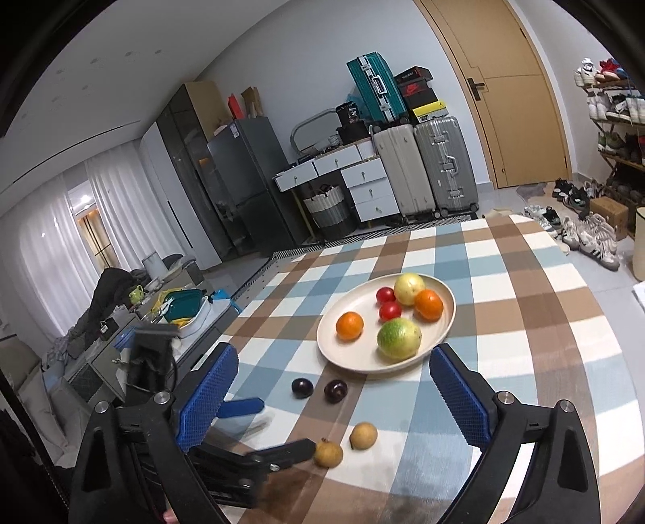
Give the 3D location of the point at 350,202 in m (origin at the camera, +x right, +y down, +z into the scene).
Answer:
(0.139, -0.684, 2.129)

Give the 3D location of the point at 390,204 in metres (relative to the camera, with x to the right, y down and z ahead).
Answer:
(0.439, -0.589, 1.865)

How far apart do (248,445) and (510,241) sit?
546mm

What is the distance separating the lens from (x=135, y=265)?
2530 millimetres

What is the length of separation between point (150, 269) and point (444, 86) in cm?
271.2

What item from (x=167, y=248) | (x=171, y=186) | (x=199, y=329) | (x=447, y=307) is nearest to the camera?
(x=447, y=307)

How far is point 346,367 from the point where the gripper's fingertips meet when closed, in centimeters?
15.4

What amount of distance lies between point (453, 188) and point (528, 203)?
0.63 metres

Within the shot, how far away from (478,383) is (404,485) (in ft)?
0.51

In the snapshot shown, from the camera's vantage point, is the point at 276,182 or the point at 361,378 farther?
the point at 276,182

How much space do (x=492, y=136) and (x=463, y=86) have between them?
519 millimetres

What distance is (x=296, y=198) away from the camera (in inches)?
85.92

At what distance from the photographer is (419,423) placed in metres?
0.20

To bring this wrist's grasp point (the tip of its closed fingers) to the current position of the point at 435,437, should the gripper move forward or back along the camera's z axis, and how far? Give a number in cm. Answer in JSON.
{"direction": "forward", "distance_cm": 5.2}

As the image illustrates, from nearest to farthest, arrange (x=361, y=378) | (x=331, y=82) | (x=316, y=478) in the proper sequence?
(x=316, y=478) < (x=361, y=378) < (x=331, y=82)

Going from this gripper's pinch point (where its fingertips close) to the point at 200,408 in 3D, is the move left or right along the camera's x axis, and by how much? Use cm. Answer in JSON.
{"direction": "left", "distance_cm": 5.0}

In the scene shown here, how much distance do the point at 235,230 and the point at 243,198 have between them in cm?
59.2

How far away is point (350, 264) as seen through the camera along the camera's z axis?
57.6 cm

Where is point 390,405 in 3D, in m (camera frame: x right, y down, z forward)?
(0.059, 0.133, 0.233)

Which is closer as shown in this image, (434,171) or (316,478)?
(316,478)

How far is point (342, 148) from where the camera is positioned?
1747mm

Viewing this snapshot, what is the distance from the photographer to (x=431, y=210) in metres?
1.76

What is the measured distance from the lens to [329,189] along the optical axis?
2.02 m

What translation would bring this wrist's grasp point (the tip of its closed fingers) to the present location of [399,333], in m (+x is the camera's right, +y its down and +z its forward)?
(0.070, 0.023, 0.129)

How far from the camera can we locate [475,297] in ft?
1.04

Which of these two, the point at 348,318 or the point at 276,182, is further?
the point at 276,182

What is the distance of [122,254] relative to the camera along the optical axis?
7.820 ft
